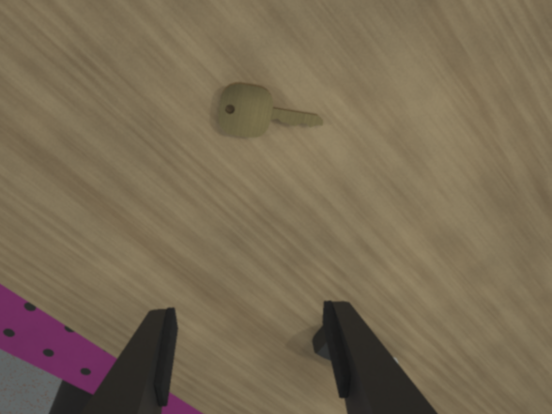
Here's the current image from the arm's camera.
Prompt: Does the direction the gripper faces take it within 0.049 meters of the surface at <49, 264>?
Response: No

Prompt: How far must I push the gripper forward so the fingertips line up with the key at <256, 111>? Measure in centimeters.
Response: 11.4 centimeters from the fingertips.

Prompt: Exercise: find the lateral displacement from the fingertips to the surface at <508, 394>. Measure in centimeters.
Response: 16.6 centimeters right to line up with the surface at <508, 394>.

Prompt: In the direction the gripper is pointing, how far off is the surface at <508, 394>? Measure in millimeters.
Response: The surface at <508, 394>: 111 millimeters.

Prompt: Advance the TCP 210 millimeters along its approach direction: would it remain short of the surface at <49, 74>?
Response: No

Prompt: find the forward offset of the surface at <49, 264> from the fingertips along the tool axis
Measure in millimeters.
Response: The surface at <49, 264> is 115 millimeters ahead.

